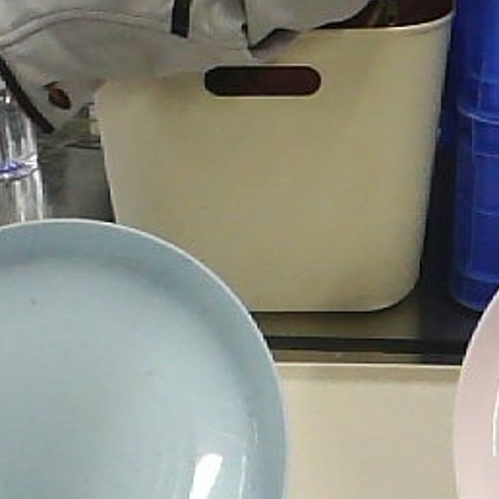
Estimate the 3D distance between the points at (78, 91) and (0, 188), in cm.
38.2
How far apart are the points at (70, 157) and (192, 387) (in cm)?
61.5
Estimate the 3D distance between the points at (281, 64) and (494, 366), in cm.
32.2
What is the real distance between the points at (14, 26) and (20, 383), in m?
0.223
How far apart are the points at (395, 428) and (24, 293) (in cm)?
29.7
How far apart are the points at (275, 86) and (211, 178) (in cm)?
8.2
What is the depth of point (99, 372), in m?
0.390
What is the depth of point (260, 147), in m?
0.655
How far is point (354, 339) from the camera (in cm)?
71.9
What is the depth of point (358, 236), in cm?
68.4
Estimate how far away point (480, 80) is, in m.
0.673
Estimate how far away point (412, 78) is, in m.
0.632
